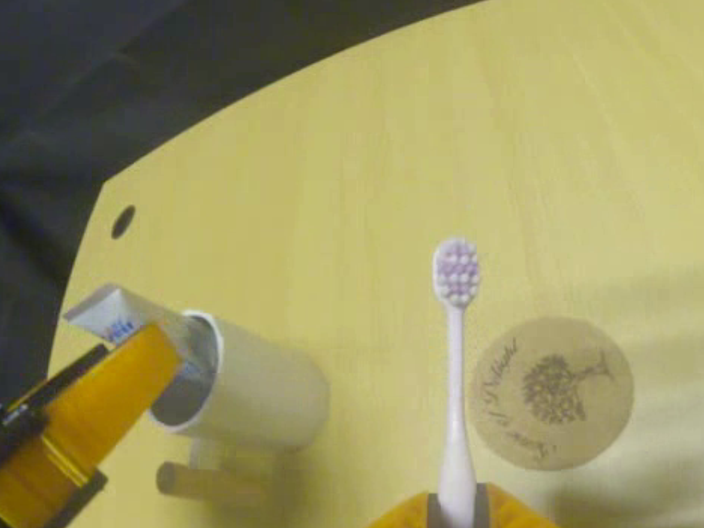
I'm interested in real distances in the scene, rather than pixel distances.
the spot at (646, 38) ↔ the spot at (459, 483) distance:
439 mm
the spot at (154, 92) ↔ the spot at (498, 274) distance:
628 mm
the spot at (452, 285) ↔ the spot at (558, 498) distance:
163 mm
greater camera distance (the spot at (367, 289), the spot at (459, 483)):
the spot at (367, 289)
